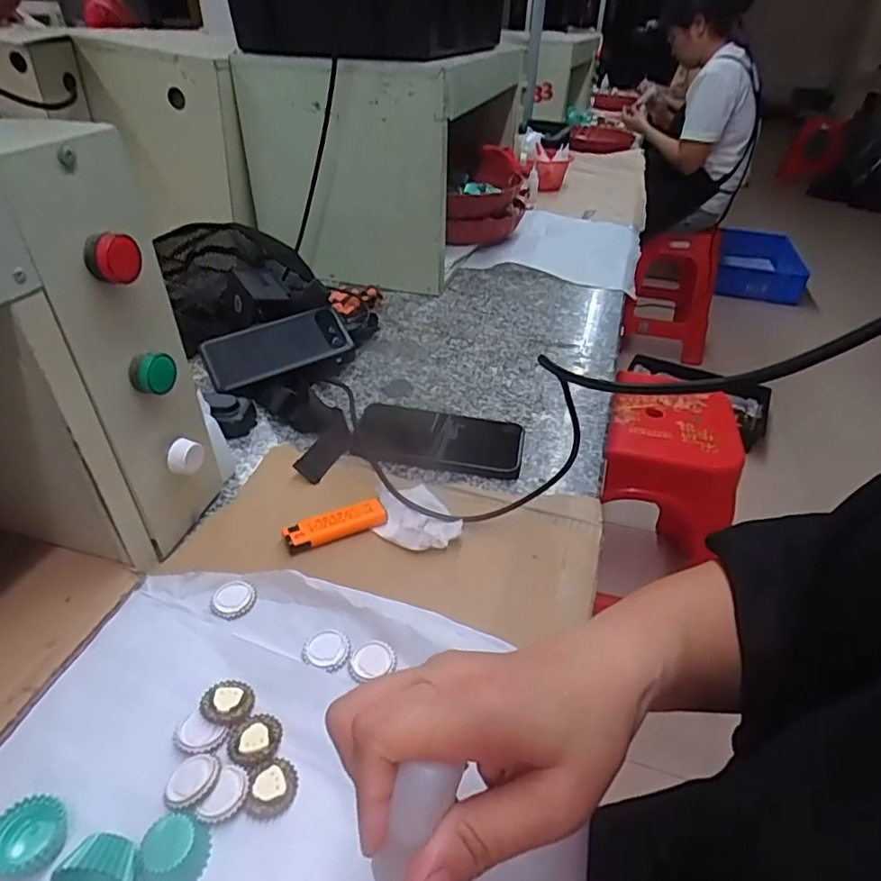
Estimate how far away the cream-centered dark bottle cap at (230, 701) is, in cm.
33.1
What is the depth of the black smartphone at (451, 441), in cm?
56.0
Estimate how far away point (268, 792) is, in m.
0.296
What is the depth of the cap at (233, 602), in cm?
38.8
